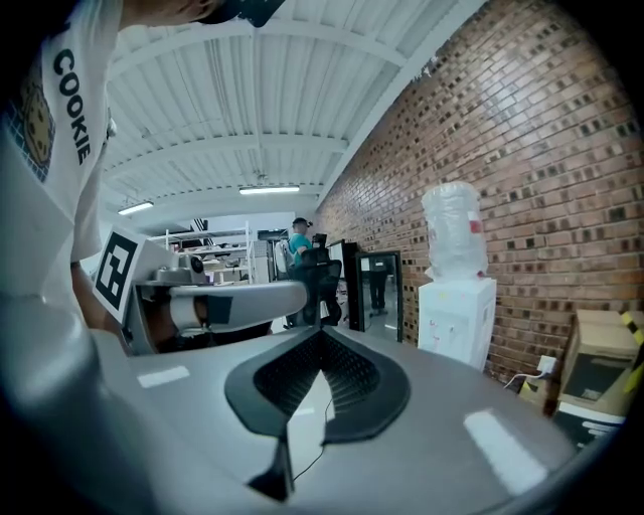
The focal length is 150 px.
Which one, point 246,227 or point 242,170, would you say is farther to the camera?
point 246,227

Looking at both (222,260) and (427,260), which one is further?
(222,260)

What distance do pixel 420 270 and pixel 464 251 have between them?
2.089ft

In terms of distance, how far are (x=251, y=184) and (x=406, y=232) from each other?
10.534 ft

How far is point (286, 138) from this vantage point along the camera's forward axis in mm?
1788

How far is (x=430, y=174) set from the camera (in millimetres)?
880

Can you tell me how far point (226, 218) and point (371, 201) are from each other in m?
3.97

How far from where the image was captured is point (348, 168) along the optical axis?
202.0 centimetres

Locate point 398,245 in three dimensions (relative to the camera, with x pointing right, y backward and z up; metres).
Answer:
(0.690, -1.299, 0.073)

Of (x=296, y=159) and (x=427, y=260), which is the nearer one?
(x=427, y=260)

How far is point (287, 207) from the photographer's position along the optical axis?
3.61 meters

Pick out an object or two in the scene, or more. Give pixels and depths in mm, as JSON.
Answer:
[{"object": "dispenser", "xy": [458, 314], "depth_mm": 455}]

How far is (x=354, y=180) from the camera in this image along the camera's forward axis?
191.4 centimetres

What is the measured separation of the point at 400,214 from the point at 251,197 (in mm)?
3324

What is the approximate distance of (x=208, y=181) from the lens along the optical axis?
8.180ft

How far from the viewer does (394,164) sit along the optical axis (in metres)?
1.19

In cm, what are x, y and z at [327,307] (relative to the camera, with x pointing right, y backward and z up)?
(4.1, -135.1, -49.1)

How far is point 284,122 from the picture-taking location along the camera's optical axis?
1.57 m
